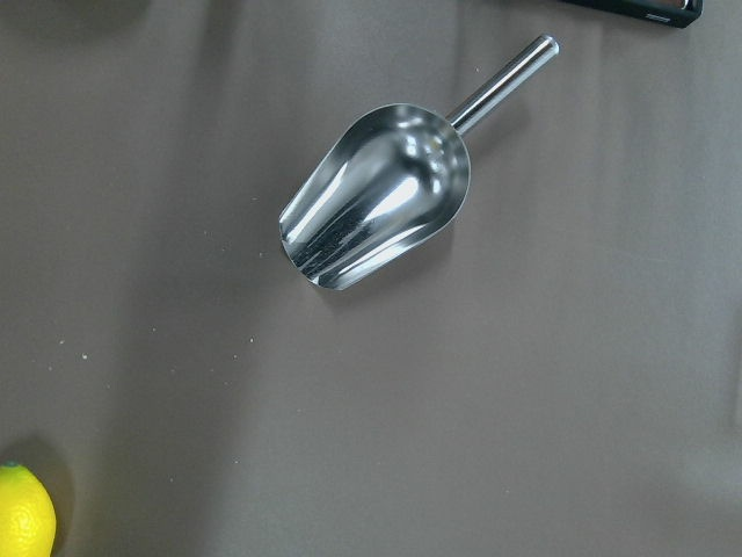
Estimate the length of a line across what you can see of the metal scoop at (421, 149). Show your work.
Physical size ≈ 8.4 cm
Edge pixels: (380, 108), (465, 193)
Apparent size = √((465 - 380)² + (193 - 108)²) = 120 px
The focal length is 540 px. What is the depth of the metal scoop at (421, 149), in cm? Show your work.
Distance from the camera = focal length · physical size / apparent size = 540 · 8.4 / 120 = 37.8 cm
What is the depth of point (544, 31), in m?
0.431
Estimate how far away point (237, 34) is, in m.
0.413
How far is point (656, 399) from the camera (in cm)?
40.8
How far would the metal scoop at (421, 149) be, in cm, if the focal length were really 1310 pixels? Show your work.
Distance from the camera = focal length · physical size / apparent size = 1310 · 8.4 / 120 = 91.7 cm
